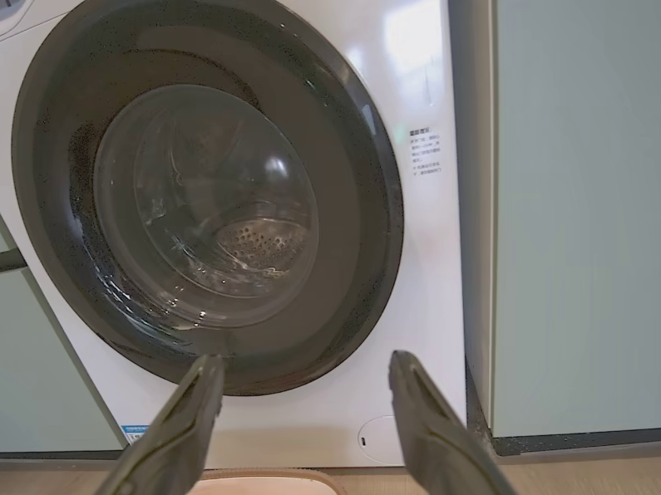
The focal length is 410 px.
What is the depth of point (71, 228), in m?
0.532
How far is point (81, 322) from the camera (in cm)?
62.4
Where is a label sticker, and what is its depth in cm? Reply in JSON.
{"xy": [422, 135], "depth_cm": 42.0}
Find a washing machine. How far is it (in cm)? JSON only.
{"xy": [208, 138], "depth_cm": 47.0}
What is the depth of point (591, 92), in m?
0.386
